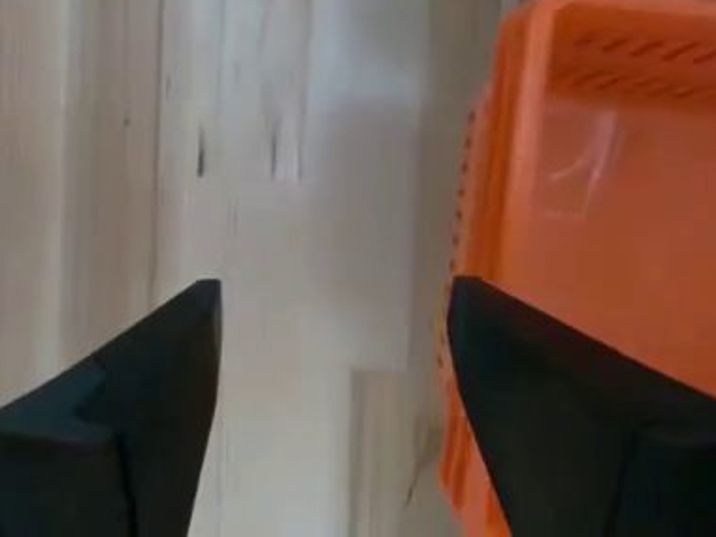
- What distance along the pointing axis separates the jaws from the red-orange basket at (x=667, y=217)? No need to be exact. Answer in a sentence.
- To be level with the red-orange basket, the gripper must still advance 8 centimeters.
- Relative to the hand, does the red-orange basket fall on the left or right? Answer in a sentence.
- Horizontally, the red-orange basket is offset from the gripper to the right.
